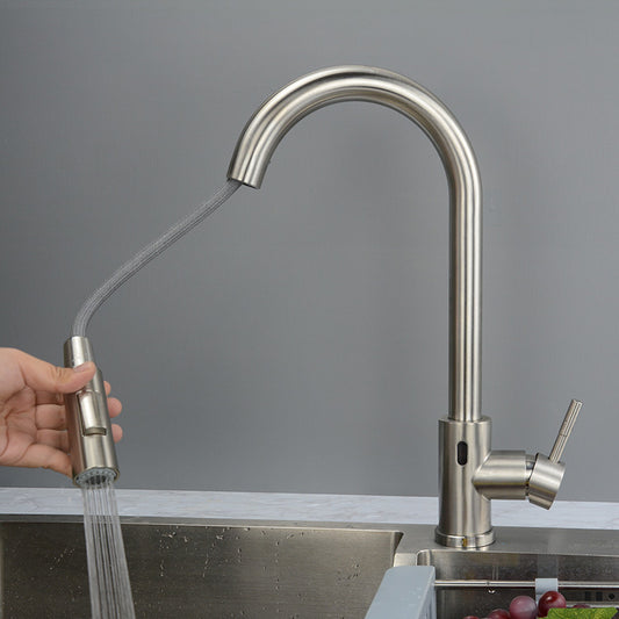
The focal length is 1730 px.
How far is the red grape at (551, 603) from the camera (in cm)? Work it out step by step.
Opposite edges: (537, 604), (566, 604)
Real size ≈ 2.4 cm
Apparent size = 566 − 537 = 29 px
Distance = focal length × real size ÷ apparent size = 1730 × 2.4 ÷ 29 = 143.2 cm
